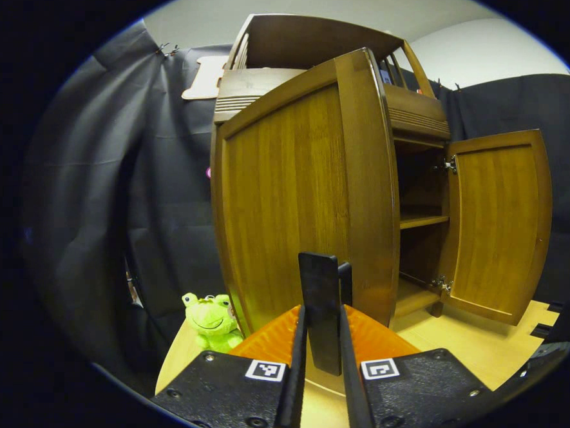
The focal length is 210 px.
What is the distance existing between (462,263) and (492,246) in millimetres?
104

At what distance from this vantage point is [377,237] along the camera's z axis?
4.94 inches

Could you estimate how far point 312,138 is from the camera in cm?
15.8

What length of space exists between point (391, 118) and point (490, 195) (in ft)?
0.965

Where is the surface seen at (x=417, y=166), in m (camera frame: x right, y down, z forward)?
(0.388, -0.165, 0.508)

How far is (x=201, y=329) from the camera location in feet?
1.248

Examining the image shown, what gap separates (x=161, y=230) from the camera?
0.620 meters

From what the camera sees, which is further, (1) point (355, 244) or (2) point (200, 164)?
(2) point (200, 164)

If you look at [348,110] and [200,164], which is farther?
[200,164]

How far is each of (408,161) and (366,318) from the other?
61.4cm

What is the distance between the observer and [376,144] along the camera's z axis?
0.118 m

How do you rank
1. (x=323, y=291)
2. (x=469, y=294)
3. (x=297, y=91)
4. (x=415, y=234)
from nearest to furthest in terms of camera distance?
(x=323, y=291) < (x=297, y=91) < (x=469, y=294) < (x=415, y=234)

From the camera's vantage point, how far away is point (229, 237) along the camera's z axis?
11.99 inches

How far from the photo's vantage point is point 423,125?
35.3cm

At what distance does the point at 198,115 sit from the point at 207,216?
0.418 metres

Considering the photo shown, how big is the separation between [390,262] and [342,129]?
0.372 feet

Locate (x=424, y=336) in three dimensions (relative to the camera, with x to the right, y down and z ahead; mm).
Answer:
(363, 390, 373)

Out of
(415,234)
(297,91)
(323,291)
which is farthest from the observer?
(415,234)

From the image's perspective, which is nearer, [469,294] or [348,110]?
[348,110]

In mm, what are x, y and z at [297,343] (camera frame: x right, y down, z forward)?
(3, 73, 84)

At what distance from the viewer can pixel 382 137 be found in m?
0.114

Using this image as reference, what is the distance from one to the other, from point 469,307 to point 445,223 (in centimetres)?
28.0

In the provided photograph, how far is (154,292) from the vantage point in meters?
0.557
